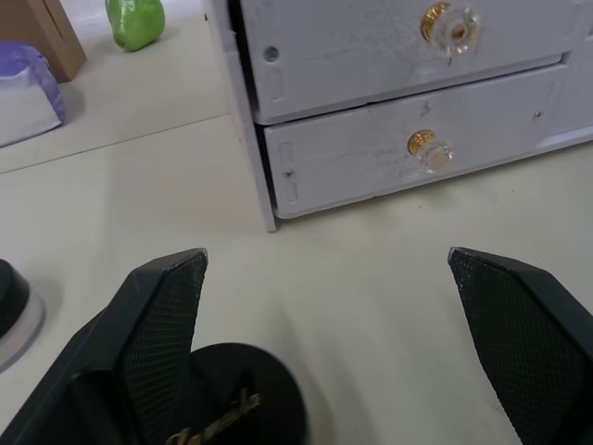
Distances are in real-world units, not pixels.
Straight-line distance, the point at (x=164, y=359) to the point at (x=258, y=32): 107 mm.
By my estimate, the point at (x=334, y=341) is 147 mm from the camera.
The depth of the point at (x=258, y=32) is 124 mm.
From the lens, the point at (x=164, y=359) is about 70 mm away.
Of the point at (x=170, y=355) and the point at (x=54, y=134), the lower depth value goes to the point at (x=170, y=355).
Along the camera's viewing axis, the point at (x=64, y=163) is 300 mm out.
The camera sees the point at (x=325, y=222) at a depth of 199 mm.
